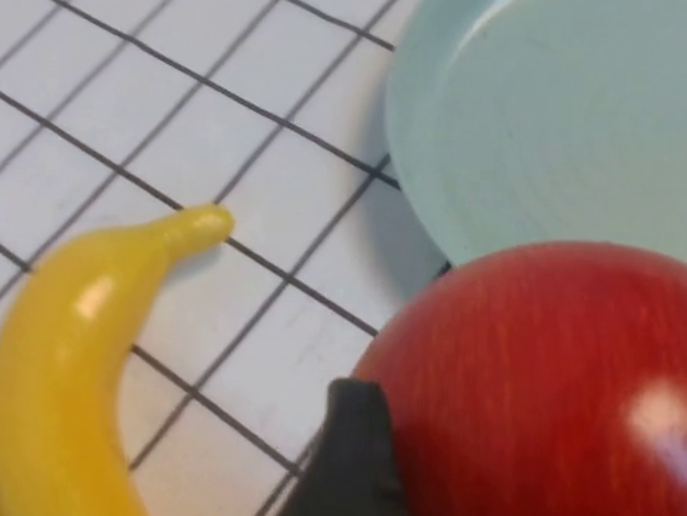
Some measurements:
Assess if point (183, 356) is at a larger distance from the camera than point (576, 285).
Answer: Yes.
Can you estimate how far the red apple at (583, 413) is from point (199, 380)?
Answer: About 17.9 cm apart.
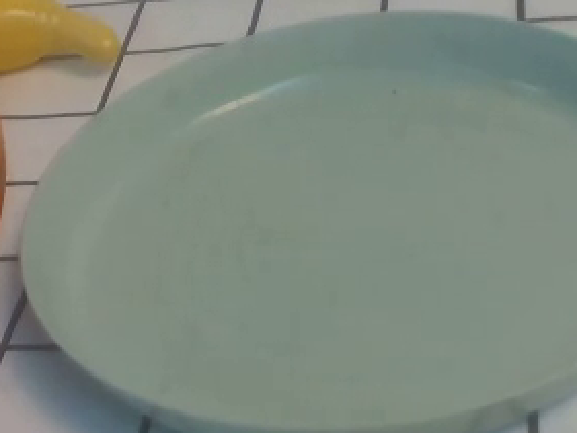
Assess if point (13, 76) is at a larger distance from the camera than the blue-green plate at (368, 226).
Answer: Yes.
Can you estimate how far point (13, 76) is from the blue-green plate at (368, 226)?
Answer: About 18.1 cm apart.
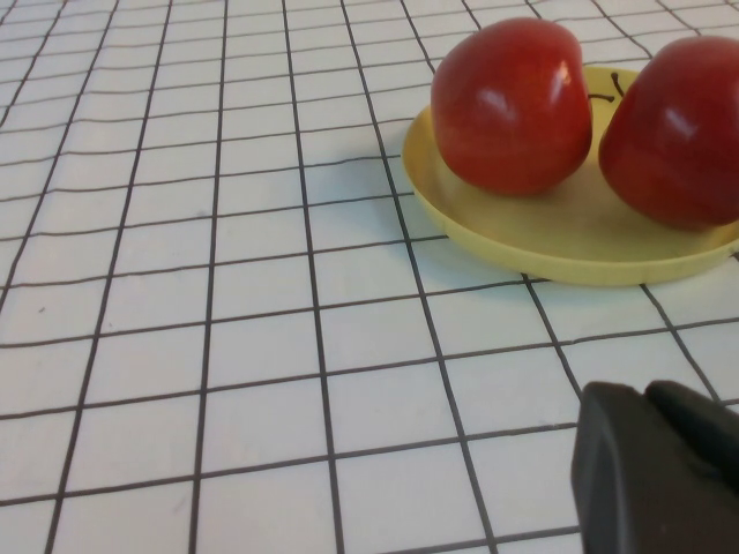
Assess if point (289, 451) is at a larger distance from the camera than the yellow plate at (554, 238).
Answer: No.
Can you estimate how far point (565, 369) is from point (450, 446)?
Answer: About 5.8 cm apart.
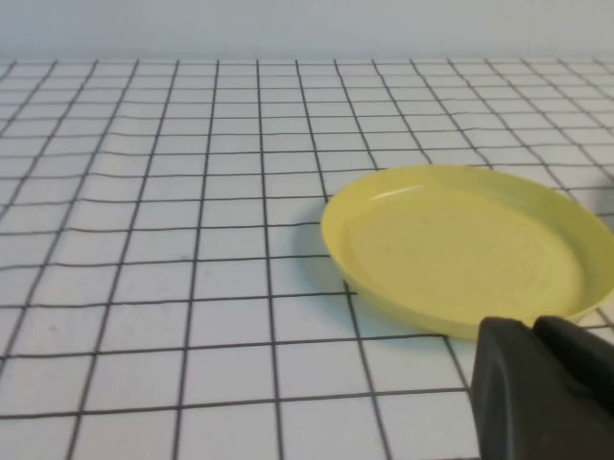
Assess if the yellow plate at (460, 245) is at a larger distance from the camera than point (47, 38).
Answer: No.
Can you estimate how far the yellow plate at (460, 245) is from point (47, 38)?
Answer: About 57.6 cm apart.
